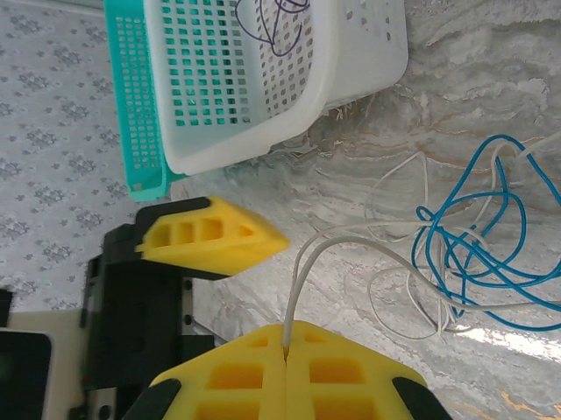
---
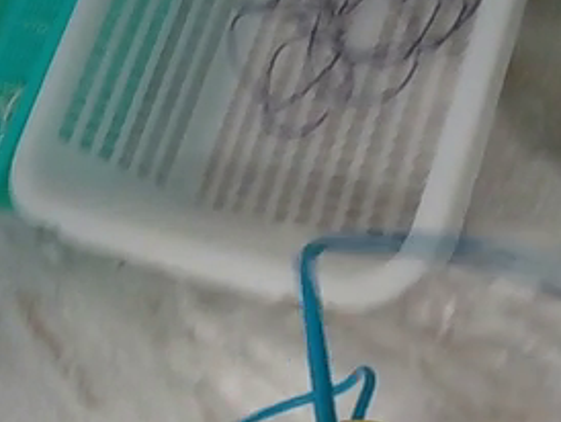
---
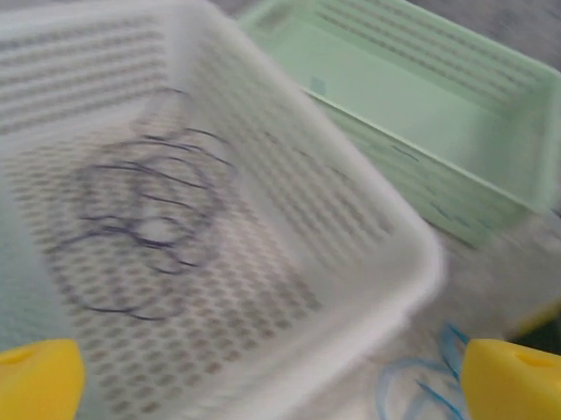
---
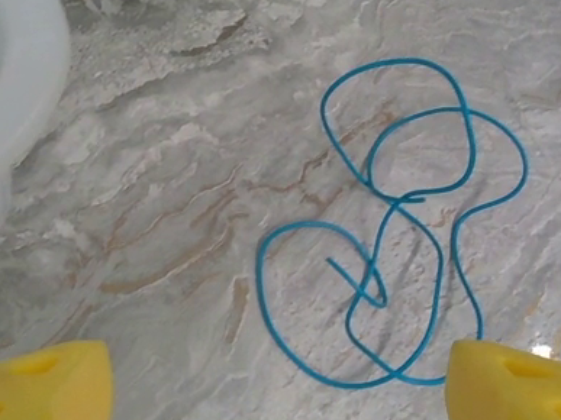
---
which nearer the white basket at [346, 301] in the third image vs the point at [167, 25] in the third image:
The white basket at [346, 301] in the third image.
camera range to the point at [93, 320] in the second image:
0.53 meters.
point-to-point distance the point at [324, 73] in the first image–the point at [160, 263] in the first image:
0.11 meters.
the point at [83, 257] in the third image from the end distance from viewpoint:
0.55 meters.
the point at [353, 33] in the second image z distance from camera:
0.48 meters.
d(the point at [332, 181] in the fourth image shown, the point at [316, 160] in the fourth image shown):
0.01 meters.
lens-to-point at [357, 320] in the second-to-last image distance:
0.23 meters.
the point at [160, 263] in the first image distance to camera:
0.16 meters.
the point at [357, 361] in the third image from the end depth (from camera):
0.42 meters.
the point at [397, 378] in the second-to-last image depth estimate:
0.33 meters.
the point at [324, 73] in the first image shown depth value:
0.14 meters.
